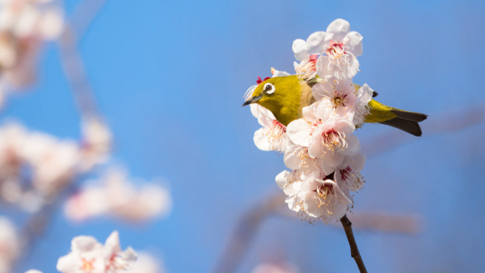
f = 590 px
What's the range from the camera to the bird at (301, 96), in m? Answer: 0.337 metres
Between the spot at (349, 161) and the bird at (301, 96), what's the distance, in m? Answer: 0.049 metres
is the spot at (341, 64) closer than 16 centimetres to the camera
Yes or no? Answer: no
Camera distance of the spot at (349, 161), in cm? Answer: 31.4 centimetres
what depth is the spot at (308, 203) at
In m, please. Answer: 0.315 metres
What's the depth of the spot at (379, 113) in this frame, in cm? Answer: 34.0 centimetres
